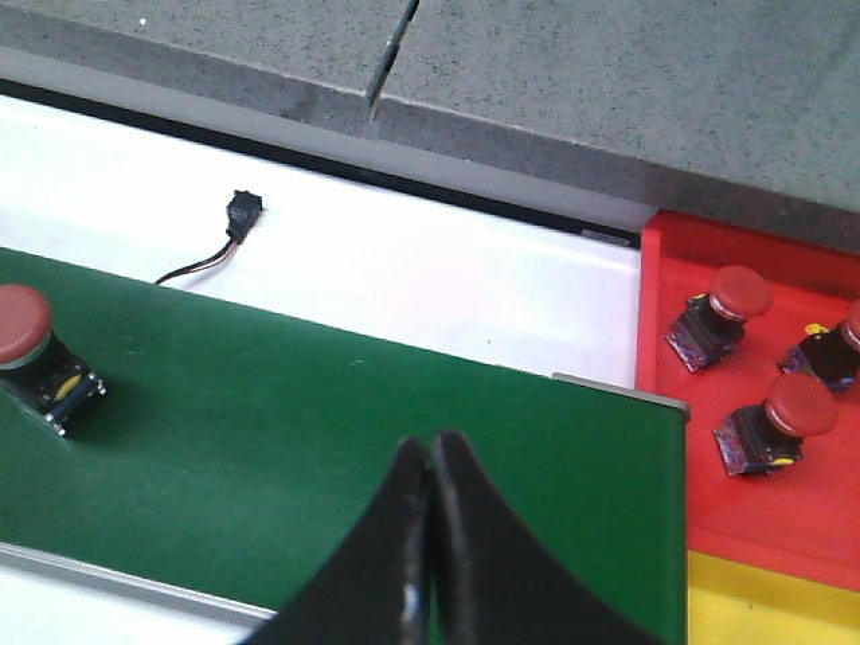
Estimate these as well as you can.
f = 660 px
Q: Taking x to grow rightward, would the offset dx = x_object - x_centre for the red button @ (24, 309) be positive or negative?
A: negative
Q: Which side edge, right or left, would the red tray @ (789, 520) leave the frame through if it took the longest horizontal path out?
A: left
